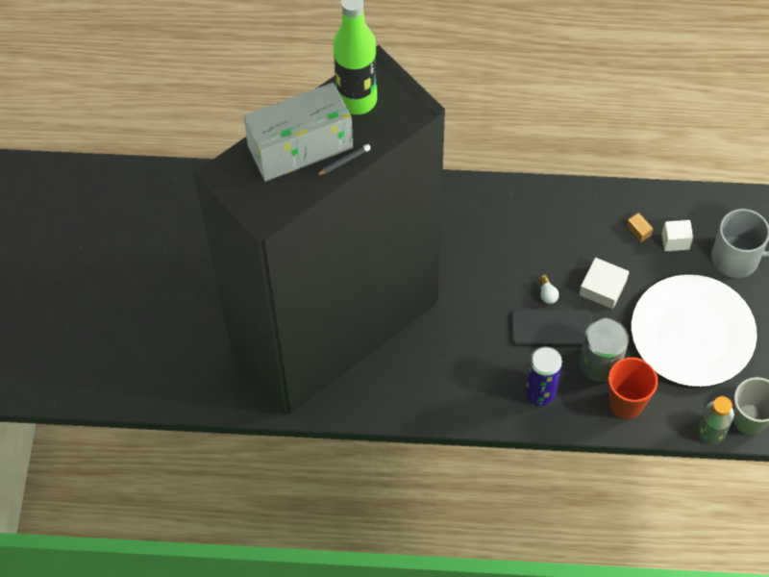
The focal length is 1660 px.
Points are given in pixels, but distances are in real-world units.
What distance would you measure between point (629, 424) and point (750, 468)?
988mm

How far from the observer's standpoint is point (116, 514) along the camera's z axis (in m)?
3.74

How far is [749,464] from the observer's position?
148.62 inches

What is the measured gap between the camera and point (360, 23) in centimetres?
229.7

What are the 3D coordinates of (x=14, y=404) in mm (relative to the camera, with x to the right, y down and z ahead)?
(-649, 203, 2916)

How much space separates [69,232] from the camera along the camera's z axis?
121.19 inches

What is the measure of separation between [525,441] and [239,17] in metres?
1.90

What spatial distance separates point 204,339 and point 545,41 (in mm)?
1716

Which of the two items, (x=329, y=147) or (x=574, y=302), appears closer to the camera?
(x=329, y=147)

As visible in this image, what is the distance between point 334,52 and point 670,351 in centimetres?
94.0

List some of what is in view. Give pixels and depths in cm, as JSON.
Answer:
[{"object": "bulb", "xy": [548, 290], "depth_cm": 297.4}]

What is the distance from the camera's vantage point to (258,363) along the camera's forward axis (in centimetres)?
283.1

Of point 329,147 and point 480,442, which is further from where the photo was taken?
point 480,442

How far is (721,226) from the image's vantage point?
2.96 meters

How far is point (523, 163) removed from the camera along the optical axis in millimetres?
4159

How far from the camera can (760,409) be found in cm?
288.9

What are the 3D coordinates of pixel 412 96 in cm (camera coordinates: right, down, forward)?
(4.2, -28.6, 247.4)

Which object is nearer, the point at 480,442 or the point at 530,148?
the point at 480,442
